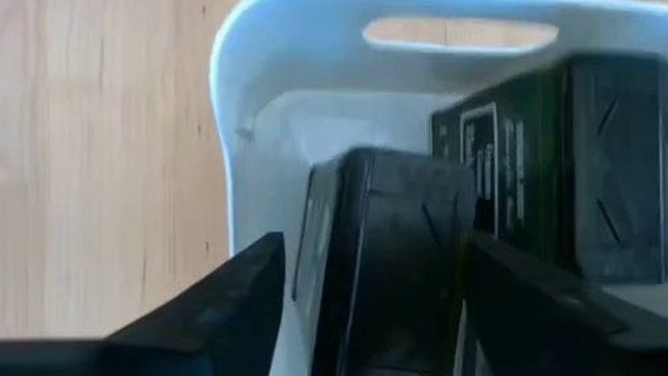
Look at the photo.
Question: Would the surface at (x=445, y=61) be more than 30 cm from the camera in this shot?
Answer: No

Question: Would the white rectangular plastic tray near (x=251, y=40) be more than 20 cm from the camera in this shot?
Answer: No

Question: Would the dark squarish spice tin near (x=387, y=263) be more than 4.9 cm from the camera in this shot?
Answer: Yes

